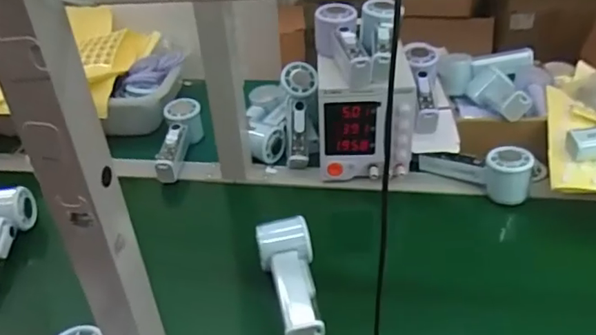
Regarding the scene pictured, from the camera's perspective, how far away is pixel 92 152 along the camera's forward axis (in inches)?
14.53

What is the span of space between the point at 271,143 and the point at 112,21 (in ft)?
1.60

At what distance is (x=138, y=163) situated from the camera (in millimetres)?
773

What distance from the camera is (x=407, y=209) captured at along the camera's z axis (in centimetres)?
87.1

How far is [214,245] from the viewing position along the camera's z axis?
883mm

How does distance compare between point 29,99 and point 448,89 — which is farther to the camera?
point 448,89

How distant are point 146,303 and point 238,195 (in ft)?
1.18

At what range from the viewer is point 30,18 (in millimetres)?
297

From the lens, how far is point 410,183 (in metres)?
0.76

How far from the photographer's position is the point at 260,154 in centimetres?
80.4

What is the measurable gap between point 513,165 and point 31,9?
591mm

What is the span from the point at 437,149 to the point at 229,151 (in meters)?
0.30

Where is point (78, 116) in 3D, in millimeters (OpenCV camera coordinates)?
(-144, -34, 350)

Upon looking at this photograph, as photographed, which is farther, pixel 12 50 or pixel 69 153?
pixel 69 153

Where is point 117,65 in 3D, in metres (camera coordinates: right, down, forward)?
(-0.308, -0.174, 0.909)

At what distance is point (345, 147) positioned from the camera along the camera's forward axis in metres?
0.73

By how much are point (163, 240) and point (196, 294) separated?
0.382 feet

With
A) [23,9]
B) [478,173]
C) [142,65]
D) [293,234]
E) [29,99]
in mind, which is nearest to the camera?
[23,9]

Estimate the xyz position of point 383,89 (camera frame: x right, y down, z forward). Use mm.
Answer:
(112, -103, 698)

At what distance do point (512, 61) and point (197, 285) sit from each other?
64.2 centimetres

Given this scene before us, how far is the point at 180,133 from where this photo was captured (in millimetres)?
827

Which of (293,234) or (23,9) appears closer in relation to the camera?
(23,9)

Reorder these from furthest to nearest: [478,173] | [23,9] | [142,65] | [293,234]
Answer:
[142,65], [478,173], [293,234], [23,9]
